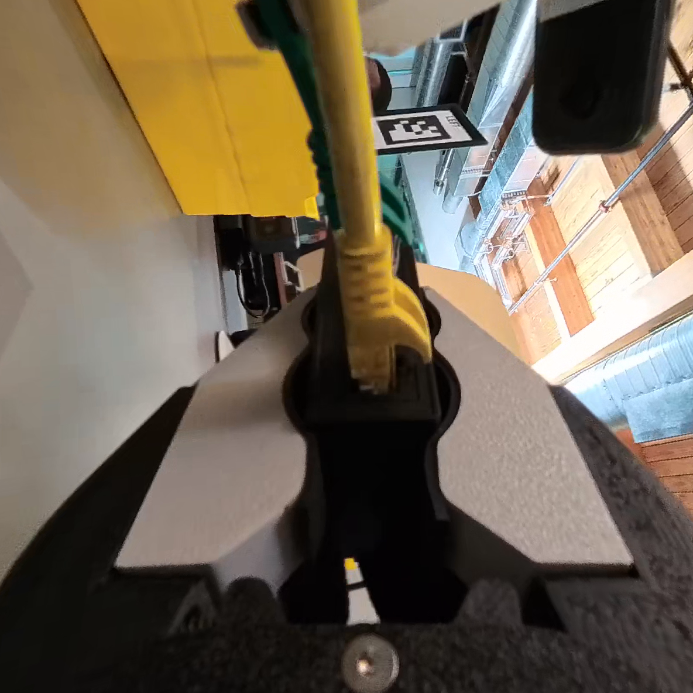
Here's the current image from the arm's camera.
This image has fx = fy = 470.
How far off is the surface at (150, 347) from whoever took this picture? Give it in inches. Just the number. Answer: 9.8
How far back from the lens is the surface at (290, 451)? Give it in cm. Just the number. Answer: 8.1
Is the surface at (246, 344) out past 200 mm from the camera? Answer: no
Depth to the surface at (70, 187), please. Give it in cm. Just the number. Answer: 18.5
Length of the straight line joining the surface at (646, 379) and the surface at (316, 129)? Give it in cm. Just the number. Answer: 305.1
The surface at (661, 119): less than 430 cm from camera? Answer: yes
